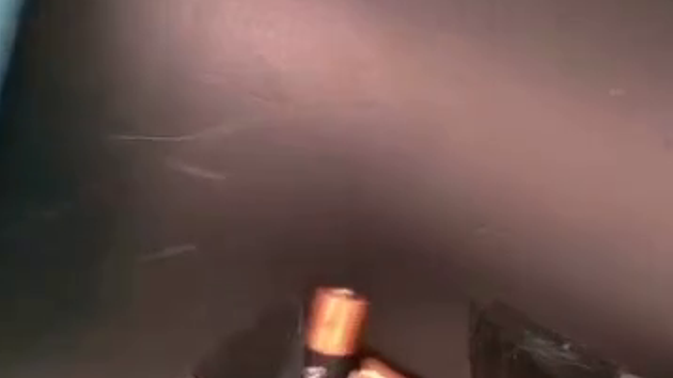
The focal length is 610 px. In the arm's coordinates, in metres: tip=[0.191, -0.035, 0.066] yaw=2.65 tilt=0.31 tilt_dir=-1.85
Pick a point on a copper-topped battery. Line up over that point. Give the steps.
Copper-topped battery: pixel (339, 307)
Where the gripper would land: (374, 269)
Offset right in the picture: about -0.011 m
Offset up in the picture: about -0.009 m
Picture right, in the arm's axes = (cos(yaw), sin(yaw)) = (cos(2.65), sin(2.65)) = (-0.882, 0.472)
Picture up, in the arm's axes = (-sin(yaw), cos(yaw)) = (-0.472, -0.882)
Move = offset right * picture right + offset up * picture up = -0.011 * (-0.882, 0.472) + (-0.009) * (-0.472, -0.882) = (0.014, 0.003) m
Target = tip + move = (0.191, -0.035) + (0.014, 0.003) = (0.205, -0.032) m
Length of the move = sqrt(0.014^2 + 0.003^2) = 0.014 m
Lined up already (within 0.02 m)? 0.014 < 0.02, so yes
